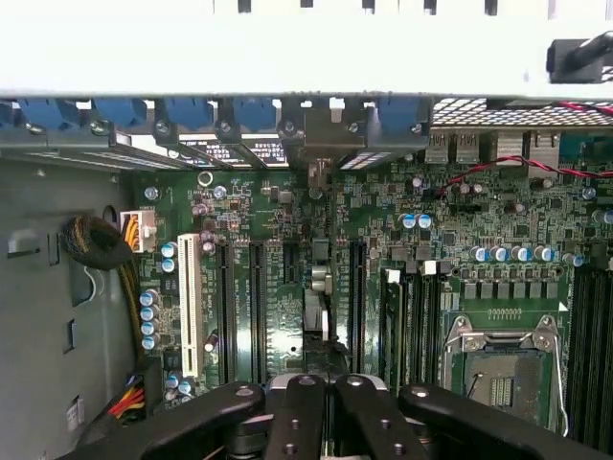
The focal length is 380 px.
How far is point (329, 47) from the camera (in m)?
0.078
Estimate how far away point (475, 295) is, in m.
0.231
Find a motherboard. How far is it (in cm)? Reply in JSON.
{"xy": [433, 280], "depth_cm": 23.0}
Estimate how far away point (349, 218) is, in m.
0.232
